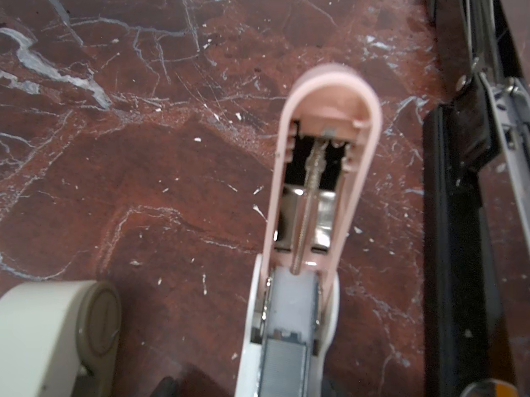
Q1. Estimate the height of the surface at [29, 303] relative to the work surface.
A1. About 31 mm

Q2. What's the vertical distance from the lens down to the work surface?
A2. About 113 mm

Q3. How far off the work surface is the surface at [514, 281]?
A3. About 27 mm

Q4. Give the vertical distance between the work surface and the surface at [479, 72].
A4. About 27 mm

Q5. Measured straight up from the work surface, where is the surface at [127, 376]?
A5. About 0 mm

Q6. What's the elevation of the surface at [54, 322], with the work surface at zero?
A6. About 31 mm

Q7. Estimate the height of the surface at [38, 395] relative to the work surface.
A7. About 33 mm

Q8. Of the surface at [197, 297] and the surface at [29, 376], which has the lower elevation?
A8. The surface at [197, 297]

